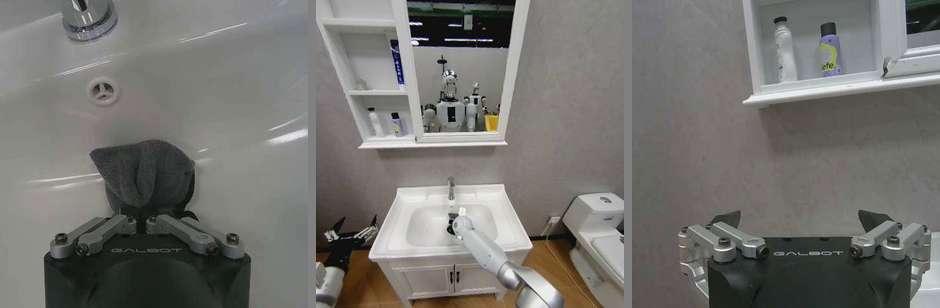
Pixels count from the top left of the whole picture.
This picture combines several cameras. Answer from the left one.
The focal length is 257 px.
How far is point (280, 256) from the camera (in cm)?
20.2
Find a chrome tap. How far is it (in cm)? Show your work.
Position in the image: (82, 14)
Endpoints: (62, 17), (117, 17)
Apparent size = 117 - 62 = 55 px
Real size ≈ 4.7 cm
Distance = focal length × real size / apparent size = 257 × 4.7 / 55 = 22.0 cm
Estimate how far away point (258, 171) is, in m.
0.229
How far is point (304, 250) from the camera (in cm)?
19.9
